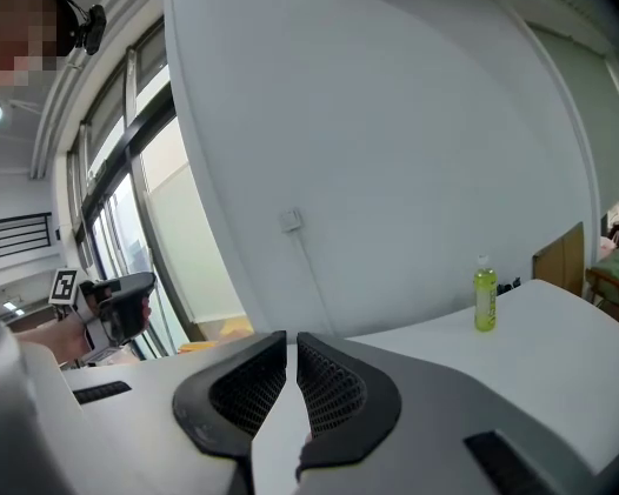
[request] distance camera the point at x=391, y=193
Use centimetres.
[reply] 62.6 centimetres
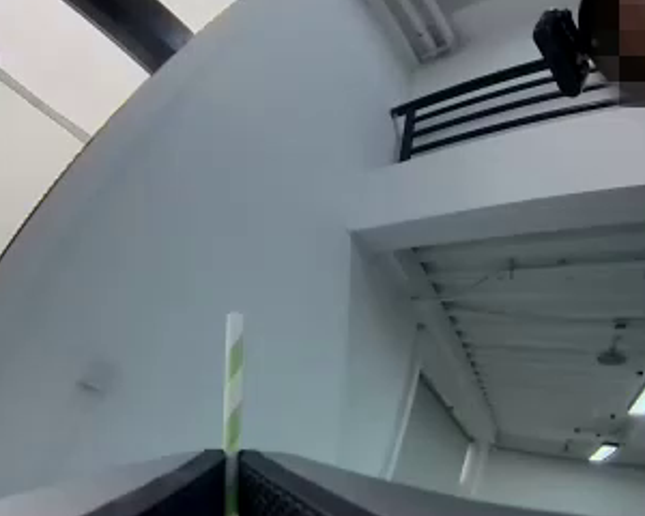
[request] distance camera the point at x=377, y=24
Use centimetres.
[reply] 287.5 centimetres
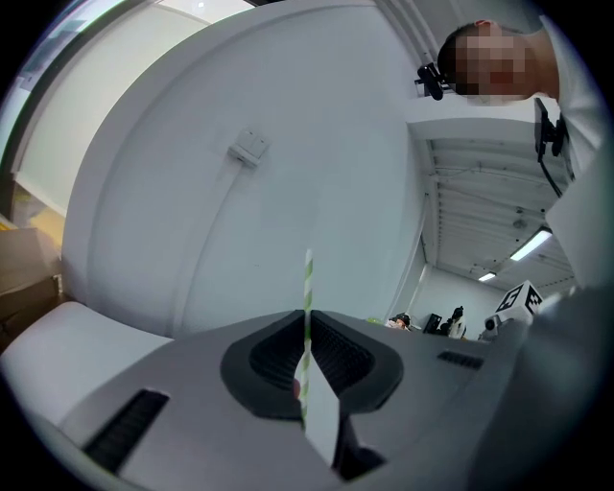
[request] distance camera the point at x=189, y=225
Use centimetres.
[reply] 28.8 centimetres
